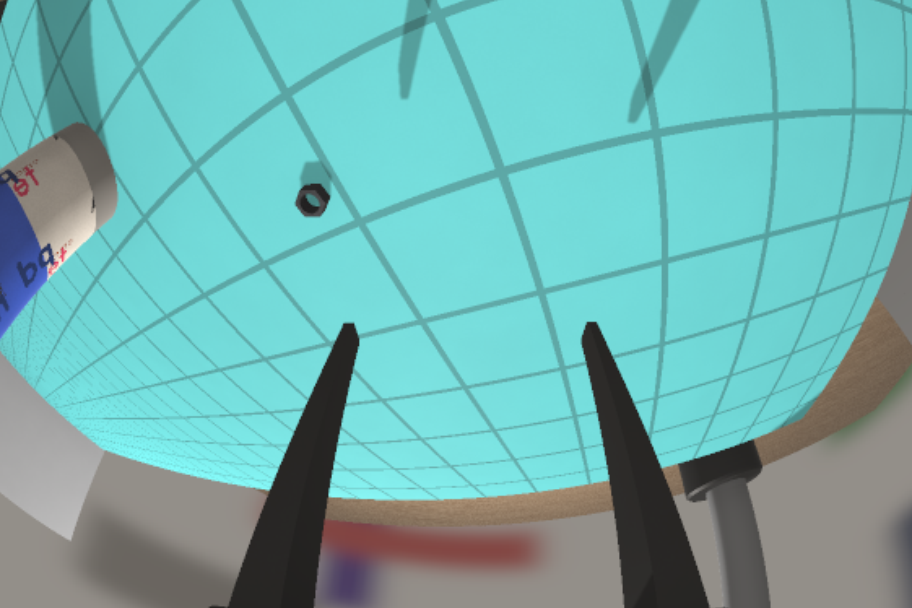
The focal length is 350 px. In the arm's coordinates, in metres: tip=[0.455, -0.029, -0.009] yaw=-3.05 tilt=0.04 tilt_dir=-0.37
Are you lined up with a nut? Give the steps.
Nut: pixel (308, 205)
Spot straight below the gripper: (474, 253)
Error right in the image ~ -0.053 m
Error up in the image ~ 0.020 m
Image right, in the arm's axes = (cos(yaw), sin(yaw)) = (cos(-3.05), sin(-3.05)) = (-0.996, -0.091)
Image up, in the arm's axes = (-sin(yaw), cos(yaw)) = (0.091, -0.996)
Move = error right * image right + error up * image up = -0.053 * (-0.996, -0.091) + 0.020 * (0.091, -0.996) = (0.055, -0.015) m
Target = tip + move = (0.455, -0.029) + (0.055, -0.015) = (0.510, -0.044) m
Distance to move = sqrt(0.055**2 + (-0.015)**2) = 0.057 m
Lined up (within 0.02 m)? 0.057 >= 0.02, so no
